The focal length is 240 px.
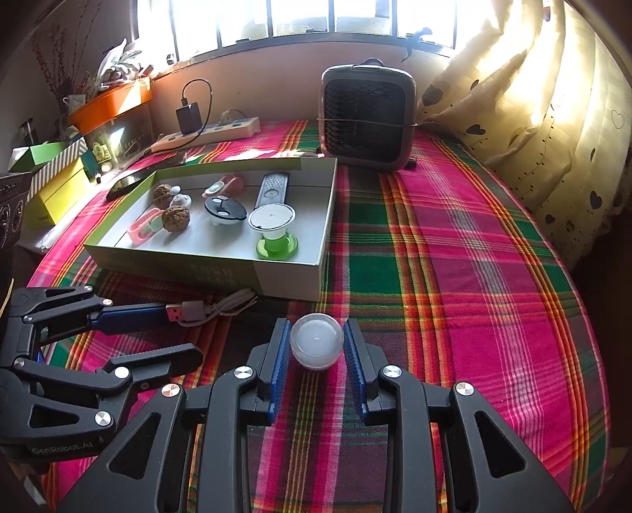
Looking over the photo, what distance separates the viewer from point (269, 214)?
0.556 ft

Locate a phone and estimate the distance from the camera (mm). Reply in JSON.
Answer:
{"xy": [126, 184], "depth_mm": 306}

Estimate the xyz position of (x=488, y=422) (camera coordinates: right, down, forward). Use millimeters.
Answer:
(53, 48, 47)

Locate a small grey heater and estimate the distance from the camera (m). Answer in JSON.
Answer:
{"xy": [368, 117], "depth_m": 0.231}

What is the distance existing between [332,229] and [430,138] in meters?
0.371

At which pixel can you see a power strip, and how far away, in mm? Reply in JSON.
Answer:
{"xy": [209, 134], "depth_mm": 402}

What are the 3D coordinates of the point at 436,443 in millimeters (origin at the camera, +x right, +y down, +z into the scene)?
(63, 93, 88)

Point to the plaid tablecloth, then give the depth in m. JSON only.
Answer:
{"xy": [454, 245], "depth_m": 0.189}

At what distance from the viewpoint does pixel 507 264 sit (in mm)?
171

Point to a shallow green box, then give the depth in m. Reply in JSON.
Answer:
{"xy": [277, 276], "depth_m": 0.141}

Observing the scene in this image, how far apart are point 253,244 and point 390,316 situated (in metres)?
0.120

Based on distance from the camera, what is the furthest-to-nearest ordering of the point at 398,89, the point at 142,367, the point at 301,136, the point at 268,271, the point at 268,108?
the point at 268,108
the point at 301,136
the point at 398,89
the point at 268,271
the point at 142,367

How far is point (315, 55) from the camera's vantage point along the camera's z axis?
385 millimetres

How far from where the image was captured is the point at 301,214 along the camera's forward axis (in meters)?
0.219

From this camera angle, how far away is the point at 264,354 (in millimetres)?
91

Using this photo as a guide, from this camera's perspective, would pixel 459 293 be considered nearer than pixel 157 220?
Yes

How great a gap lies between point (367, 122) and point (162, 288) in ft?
0.857

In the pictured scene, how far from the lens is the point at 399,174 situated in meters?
0.278

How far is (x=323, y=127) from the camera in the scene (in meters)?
0.261

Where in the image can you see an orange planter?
[111, 105]

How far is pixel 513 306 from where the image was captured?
0.464 ft

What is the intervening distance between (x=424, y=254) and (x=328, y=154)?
179mm

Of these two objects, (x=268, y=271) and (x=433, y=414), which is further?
(x=268, y=271)
